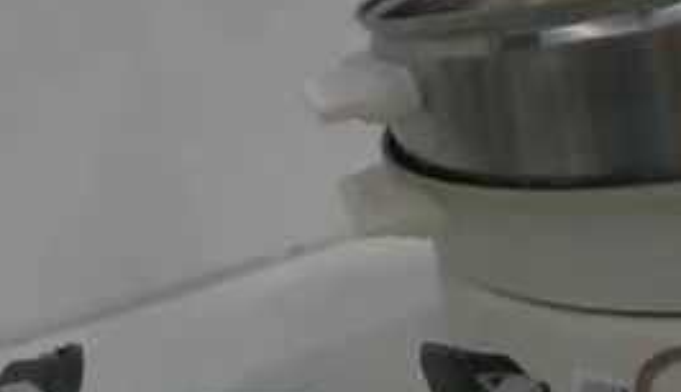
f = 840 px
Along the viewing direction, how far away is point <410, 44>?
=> 36.1 cm
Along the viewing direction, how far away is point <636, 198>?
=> 31.8 cm
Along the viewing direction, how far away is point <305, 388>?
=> 53.3 cm
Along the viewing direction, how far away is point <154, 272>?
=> 72.8 cm
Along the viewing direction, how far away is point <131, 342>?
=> 65.3 cm
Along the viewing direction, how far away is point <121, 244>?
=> 71.5 cm
